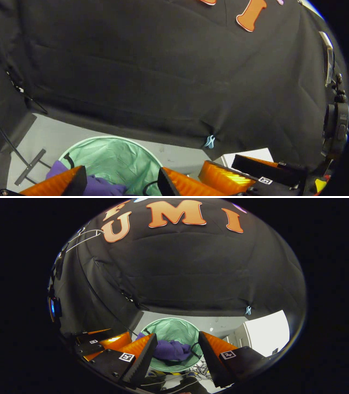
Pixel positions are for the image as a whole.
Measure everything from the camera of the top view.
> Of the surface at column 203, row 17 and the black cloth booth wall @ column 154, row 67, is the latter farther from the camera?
yep
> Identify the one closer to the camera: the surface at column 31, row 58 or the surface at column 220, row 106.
the surface at column 31, row 58
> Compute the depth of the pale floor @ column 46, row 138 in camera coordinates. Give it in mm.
approximately 647mm
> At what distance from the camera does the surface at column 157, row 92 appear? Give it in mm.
approximately 748mm
